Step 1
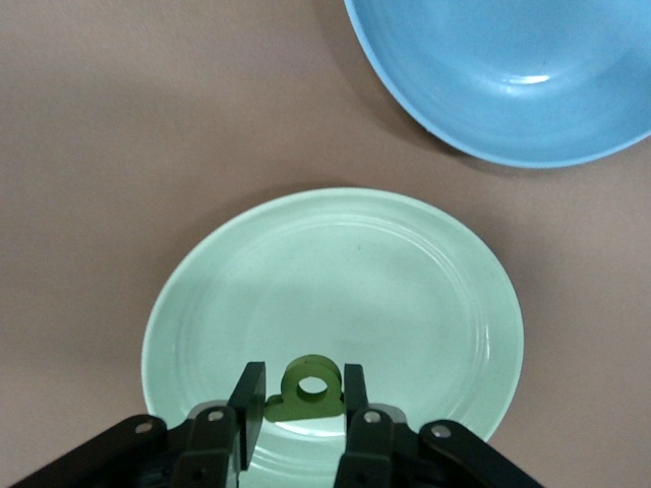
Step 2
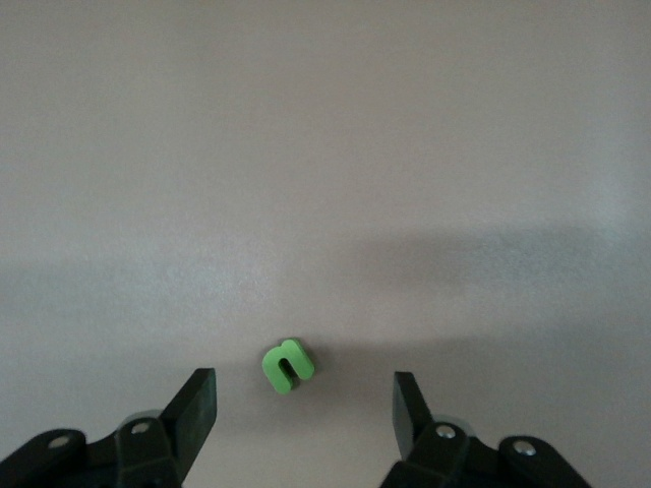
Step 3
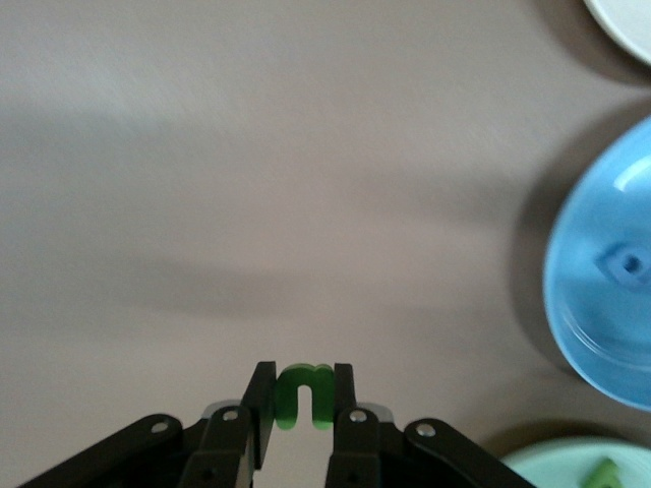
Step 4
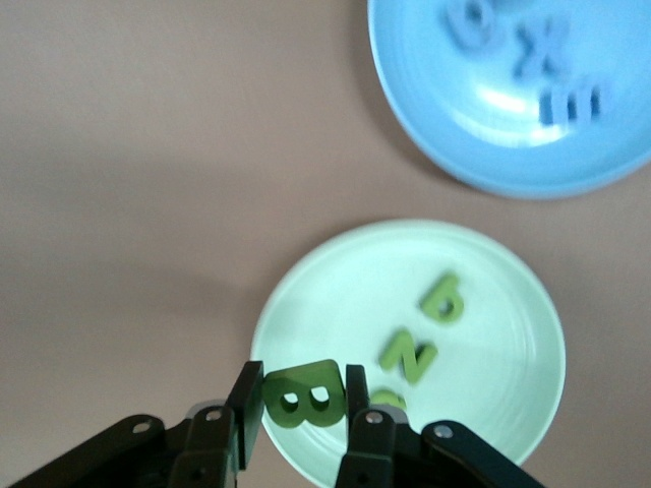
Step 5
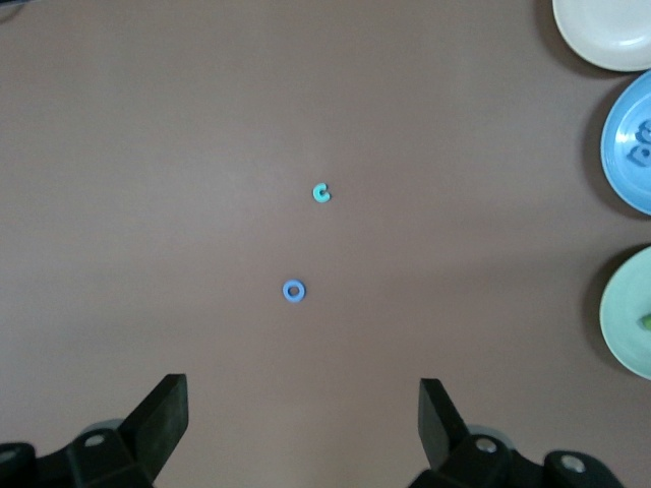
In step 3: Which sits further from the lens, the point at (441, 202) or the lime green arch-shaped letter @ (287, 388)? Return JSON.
{"result": "point at (441, 202)"}
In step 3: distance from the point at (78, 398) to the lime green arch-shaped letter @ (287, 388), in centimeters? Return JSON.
{"result_cm": 21.8}
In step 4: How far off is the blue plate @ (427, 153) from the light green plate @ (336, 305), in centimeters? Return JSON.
{"result_cm": 11.2}
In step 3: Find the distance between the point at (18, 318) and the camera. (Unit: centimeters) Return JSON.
{"result_cm": 26.7}
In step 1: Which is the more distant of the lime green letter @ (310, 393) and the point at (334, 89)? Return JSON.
{"result": "point at (334, 89)"}
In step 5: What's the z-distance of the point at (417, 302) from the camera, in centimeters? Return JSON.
{"result_cm": 58.2}
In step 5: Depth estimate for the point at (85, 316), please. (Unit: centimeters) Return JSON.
{"result_cm": 64.4}
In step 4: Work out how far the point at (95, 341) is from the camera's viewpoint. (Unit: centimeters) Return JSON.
{"result_cm": 27.7}
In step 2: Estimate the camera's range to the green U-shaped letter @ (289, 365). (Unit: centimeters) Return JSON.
{"result_cm": 22.1}
